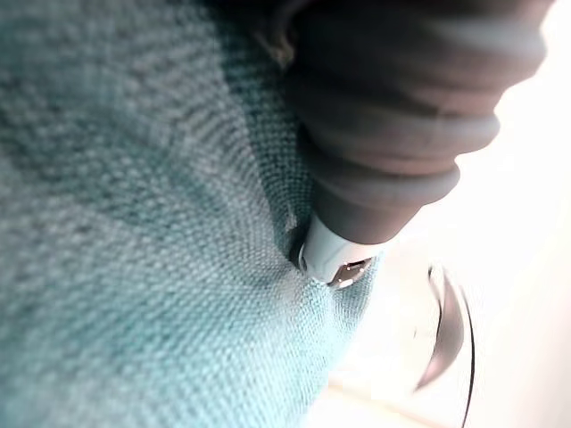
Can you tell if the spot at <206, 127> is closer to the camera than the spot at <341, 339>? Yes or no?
yes
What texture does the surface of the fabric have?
It has a fine, grainy woven texture.
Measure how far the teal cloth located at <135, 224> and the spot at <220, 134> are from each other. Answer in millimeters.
I'd say 28 millimeters.
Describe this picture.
A close-up of a dark, ribbed gripper part with a pale tip touching teal woven fabric, with a very bright, washed-out background and a curved grey shape at the right.
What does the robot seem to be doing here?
It seems to be pressing against or gripping some fabric, perhaps to pick it up or move it.
